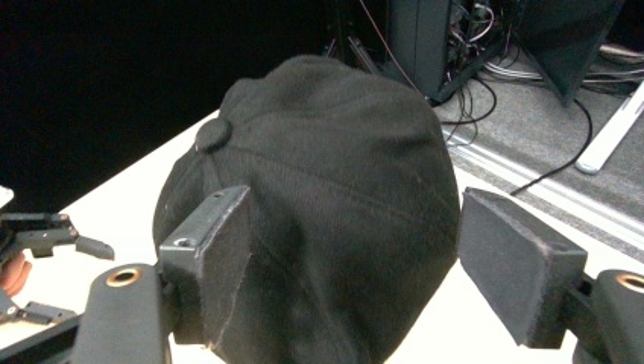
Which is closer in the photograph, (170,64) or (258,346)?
(258,346)

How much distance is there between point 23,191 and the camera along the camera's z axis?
3.100 ft

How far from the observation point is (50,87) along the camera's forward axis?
2.851 ft

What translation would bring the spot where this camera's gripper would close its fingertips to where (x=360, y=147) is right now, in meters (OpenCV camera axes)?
(0.010, -0.022, 0.042)

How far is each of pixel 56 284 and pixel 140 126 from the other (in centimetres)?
76.9

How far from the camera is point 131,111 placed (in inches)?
41.24

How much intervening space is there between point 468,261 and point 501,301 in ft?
0.058

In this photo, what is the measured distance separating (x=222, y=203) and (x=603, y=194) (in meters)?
1.347

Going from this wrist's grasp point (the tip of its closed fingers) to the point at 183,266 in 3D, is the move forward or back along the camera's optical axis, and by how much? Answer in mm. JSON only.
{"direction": "back", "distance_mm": 45}

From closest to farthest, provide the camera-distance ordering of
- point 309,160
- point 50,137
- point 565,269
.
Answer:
1. point 565,269
2. point 309,160
3. point 50,137

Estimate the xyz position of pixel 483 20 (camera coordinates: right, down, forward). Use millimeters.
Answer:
(688, -684, 1389)

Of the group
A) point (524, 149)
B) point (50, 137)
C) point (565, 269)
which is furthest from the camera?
point (524, 149)

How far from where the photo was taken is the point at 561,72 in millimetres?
1180

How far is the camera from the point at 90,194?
0.539m

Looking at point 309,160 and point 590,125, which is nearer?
point 309,160

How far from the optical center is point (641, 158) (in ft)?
3.655

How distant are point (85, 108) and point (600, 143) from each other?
5.450 ft

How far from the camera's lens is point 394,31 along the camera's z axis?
1.304 m

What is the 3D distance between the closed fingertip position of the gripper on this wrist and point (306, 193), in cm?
3.7

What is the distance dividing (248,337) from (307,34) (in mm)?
1400

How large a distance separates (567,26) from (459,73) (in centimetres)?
37.7

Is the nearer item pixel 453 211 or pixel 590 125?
pixel 453 211

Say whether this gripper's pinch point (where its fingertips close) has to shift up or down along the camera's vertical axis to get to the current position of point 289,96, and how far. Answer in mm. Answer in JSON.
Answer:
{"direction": "up", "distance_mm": 51}

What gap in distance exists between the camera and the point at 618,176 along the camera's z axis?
108.6 cm

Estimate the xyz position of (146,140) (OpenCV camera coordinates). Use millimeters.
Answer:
(-605, -143, 1138)

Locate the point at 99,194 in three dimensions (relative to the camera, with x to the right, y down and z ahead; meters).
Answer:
(-0.362, 0.022, 0.535)

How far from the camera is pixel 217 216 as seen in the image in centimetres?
8.2
